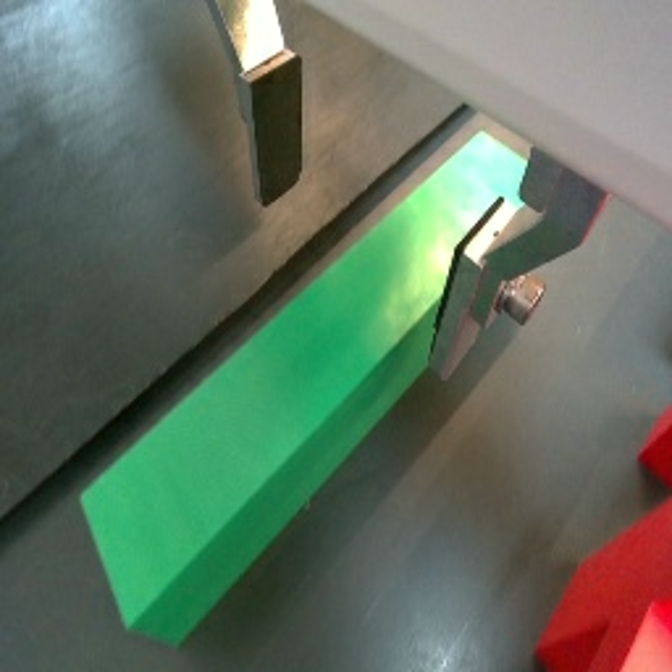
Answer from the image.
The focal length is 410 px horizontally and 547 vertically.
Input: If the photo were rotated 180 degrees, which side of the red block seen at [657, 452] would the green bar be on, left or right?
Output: Right.
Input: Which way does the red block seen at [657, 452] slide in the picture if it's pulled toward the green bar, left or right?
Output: Left.
